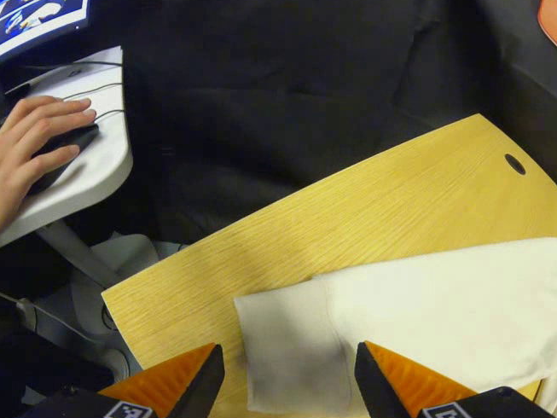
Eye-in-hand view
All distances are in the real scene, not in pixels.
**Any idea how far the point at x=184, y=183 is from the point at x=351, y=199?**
75.9 cm.

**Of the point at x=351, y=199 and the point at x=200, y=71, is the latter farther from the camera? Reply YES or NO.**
YES.

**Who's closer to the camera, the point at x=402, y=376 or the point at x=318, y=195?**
The point at x=402, y=376.

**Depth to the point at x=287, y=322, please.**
16.4 cm.

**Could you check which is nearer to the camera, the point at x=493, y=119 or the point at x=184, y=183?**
The point at x=493, y=119.

